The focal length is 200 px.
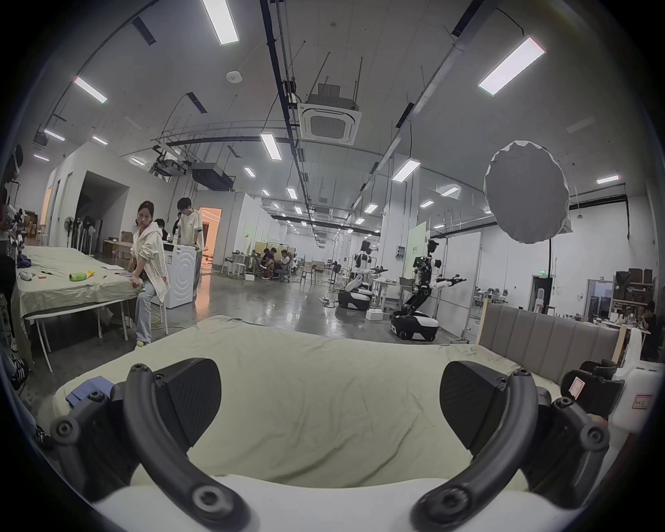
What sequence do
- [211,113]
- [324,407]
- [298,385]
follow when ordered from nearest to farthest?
1. [324,407]
2. [298,385]
3. [211,113]

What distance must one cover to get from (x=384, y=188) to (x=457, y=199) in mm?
3815

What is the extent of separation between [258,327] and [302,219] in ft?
24.98

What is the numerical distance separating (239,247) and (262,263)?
121.3 centimetres

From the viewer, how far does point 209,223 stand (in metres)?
6.87

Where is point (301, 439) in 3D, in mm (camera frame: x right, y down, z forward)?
(-76, 426, 361)

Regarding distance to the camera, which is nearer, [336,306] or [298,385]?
[298,385]

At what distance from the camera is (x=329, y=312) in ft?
12.46

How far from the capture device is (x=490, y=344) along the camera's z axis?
109.0cm

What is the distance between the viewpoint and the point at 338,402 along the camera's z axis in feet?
1.79

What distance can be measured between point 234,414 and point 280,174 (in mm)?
9232

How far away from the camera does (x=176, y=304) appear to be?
81.76 inches

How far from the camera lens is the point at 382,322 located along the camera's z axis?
358.0 centimetres

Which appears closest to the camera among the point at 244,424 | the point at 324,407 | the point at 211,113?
the point at 244,424

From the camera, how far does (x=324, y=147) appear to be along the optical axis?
6.62m

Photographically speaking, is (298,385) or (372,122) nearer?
(298,385)

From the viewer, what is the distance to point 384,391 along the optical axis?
63.6 centimetres

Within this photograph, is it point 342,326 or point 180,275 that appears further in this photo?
point 342,326

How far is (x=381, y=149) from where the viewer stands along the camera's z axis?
19.935ft

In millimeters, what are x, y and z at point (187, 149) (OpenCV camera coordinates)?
(-5496, -4486, 5257)

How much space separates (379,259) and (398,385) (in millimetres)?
6139

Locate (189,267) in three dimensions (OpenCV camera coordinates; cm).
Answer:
(-203.6, 1.3, 234.3)

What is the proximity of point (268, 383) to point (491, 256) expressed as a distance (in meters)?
11.69
